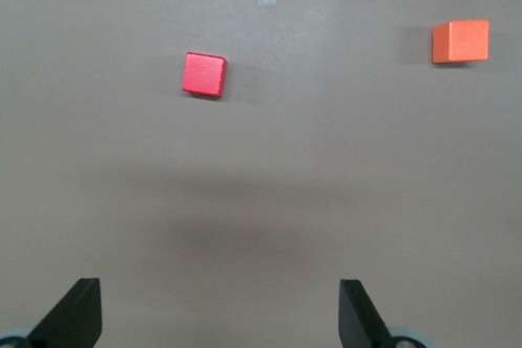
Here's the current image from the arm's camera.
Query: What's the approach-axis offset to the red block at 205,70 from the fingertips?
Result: 35.0 centimetres
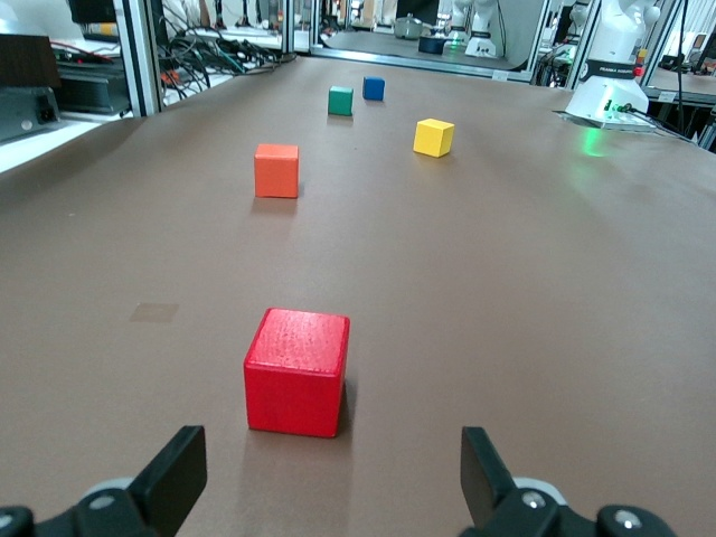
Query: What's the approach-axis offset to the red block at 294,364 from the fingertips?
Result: 5.4 centimetres
